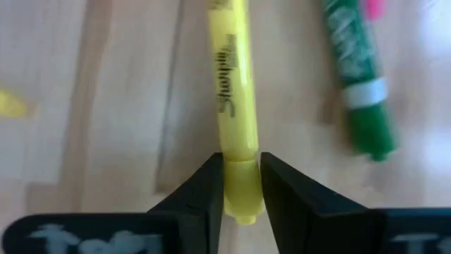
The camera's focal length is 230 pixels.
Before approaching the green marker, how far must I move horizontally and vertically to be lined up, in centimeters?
The move is 5.6 centimeters to the right and 3.2 centimeters up.

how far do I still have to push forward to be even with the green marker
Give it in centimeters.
The green marker: 1.1 centimeters.

